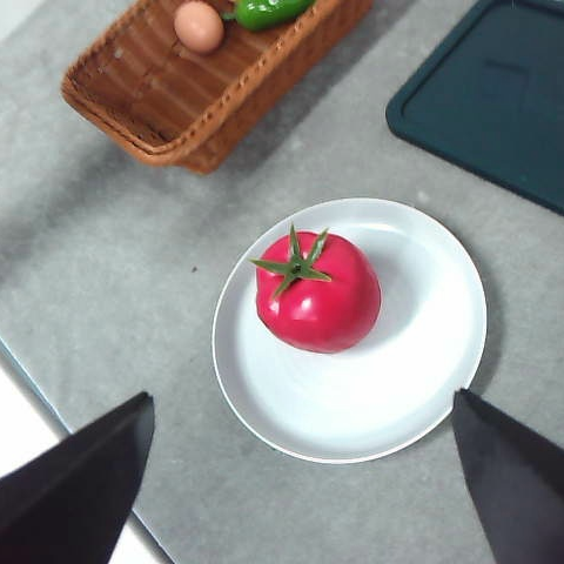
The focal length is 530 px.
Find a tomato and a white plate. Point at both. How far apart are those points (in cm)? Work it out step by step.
Tomato: at (319, 294), depth: about 31.1 cm
White plate: at (357, 404), depth: about 33.9 cm
Offset across the image: about 7.6 cm
Depth offset = 33.9 - 31.1 = 2.8 cm
Total distance = sqrt(offset across the image^2 + depth offset^2) = sqrt(7.6^2 + 2.8^2) = 8.1 cm
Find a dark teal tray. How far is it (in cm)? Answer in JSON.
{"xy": [543, 94], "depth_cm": 39.1}
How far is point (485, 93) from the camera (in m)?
0.407
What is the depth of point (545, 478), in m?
0.083
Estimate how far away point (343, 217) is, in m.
0.394
